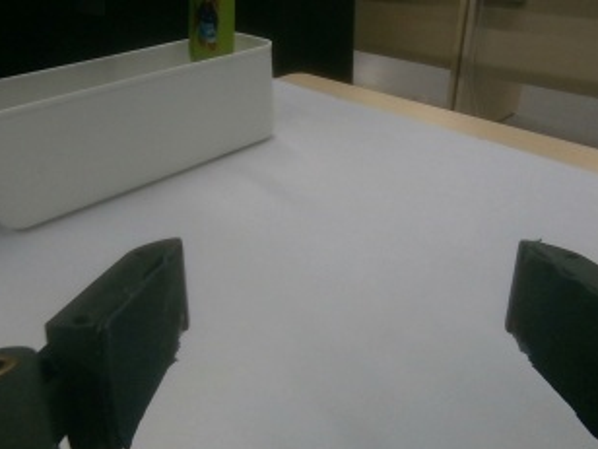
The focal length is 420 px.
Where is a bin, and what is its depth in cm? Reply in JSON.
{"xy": [92, 117], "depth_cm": 32.8}
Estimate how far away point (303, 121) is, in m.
0.490
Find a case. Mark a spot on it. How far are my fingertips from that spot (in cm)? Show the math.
Where the fingertips would meet: at (341, 257), depth ≈ 11.2 cm
Case: at (214, 24), depth ≈ 40.5 cm
Ahead = object depth - fingertip depth = 40.5 - 11.2 = 29.3 cm
Right of the fingertips ≈ -9.9 cm
Down from the fingertips ≈ -20.8 cm
Distance = sqrt(ahead^2 + right^2 + down^2) = sqrt(29.3^2 + (-9.9)^2 + (-20.8)^2) = 37.3 cm
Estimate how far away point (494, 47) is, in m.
1.614
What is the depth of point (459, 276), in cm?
27.0
